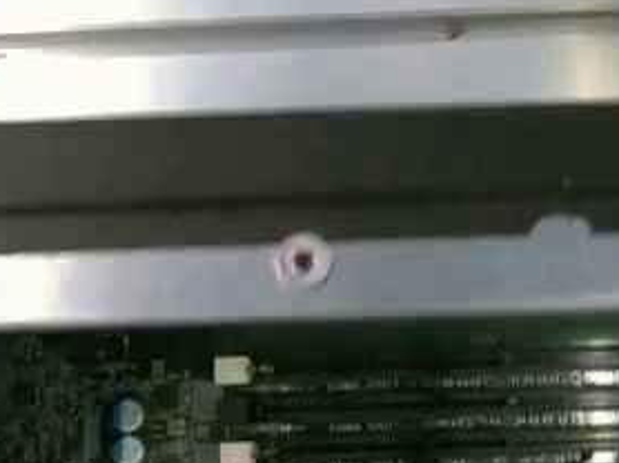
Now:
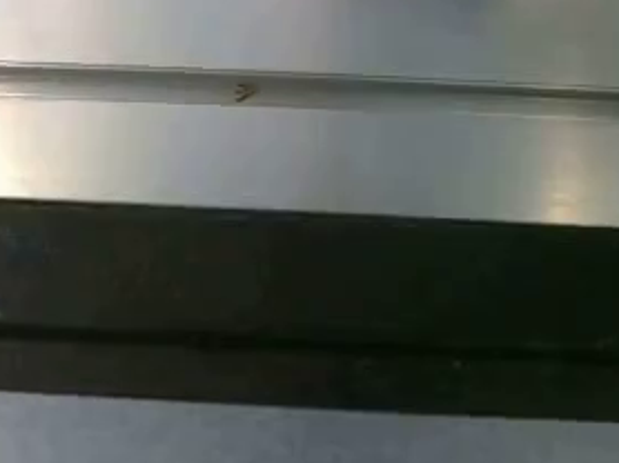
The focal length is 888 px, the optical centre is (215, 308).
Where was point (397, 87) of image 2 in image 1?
[599, 15]
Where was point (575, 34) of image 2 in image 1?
out of view
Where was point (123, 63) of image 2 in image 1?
[347, 11]
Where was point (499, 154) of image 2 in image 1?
out of view
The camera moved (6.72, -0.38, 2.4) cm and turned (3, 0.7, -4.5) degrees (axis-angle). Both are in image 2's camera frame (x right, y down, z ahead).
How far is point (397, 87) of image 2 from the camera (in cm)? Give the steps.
Match in image 1: (599, 15)
Lens distortion: small
With the camera's turn undone = (599, 15) rotated by (-3, -0.7, 4.5) degrees = (600, 97)
Shift in x = 600 - 397 = 203 px
Pixels from centre = 600 - 215 = 385 px
Depth = (focal length * move right - pixels from centre * move ahead) / shift = (888 * 6.72 - 385 * 2.4) / 203 = (5967.36 - 924) / 203 = 5043.36 / 203 = 24.8 cm
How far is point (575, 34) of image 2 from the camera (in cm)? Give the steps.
Match in image 1: out of view, so can't triangulate
Estimated depth ~ 24.2 cm
